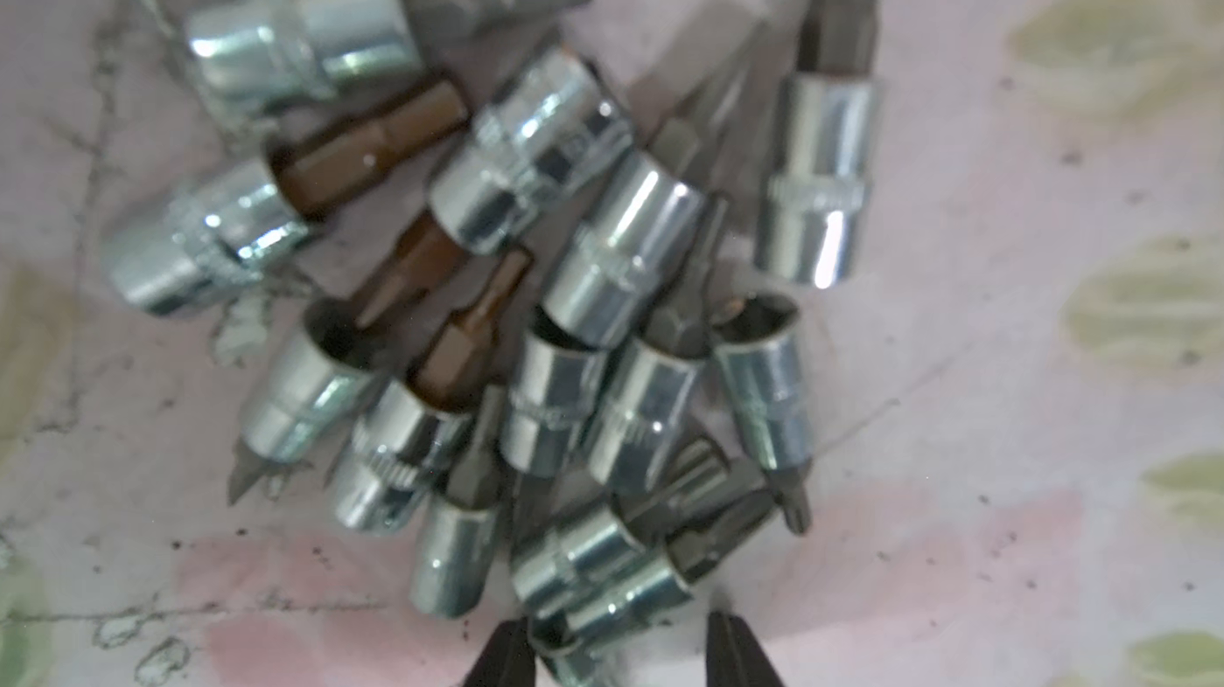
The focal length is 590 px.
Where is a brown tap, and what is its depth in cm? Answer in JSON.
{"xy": [325, 171], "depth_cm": 5.6}
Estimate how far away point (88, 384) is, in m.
0.077
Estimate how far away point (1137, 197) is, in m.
0.065
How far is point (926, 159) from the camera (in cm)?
6.4
